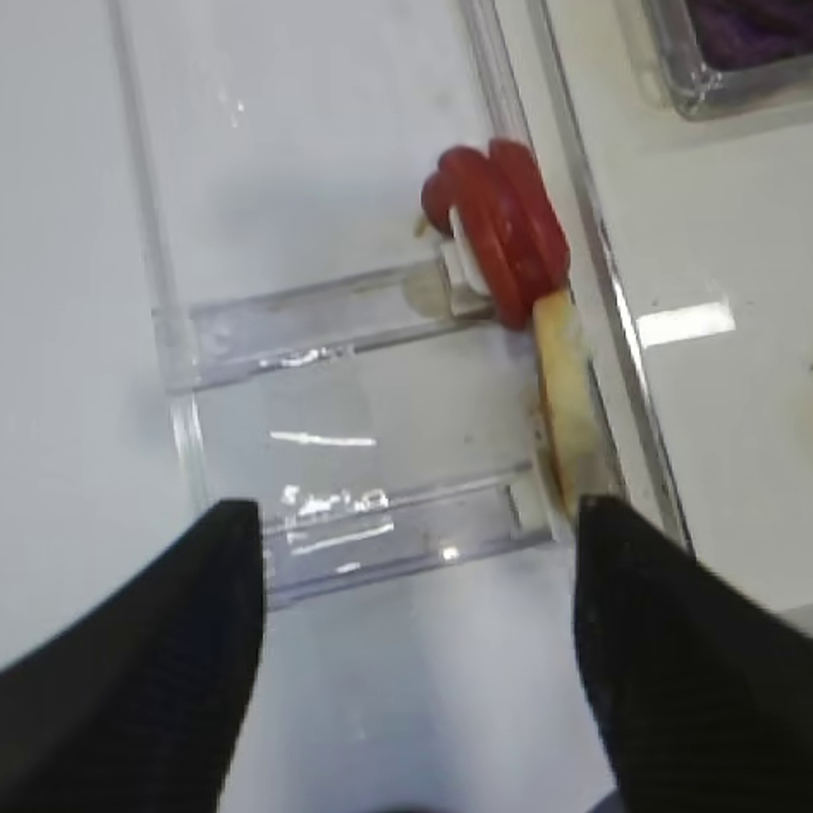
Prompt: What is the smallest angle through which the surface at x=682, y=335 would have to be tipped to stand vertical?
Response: 89 deg

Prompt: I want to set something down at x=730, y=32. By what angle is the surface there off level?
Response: 4 deg

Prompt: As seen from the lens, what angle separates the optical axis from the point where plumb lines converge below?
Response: 9 deg

